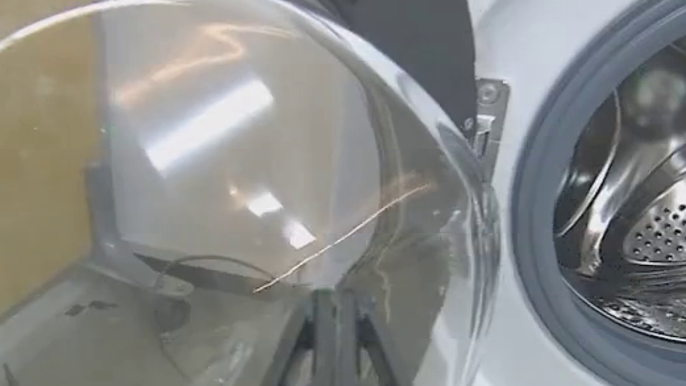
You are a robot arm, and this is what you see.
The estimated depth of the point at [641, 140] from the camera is 78.3 centimeters.
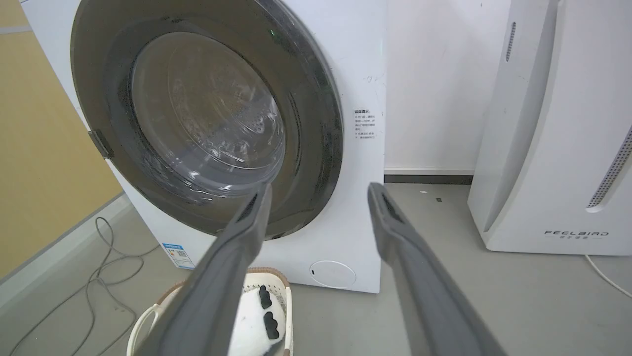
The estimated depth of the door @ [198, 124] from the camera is 48.8 centimeters.
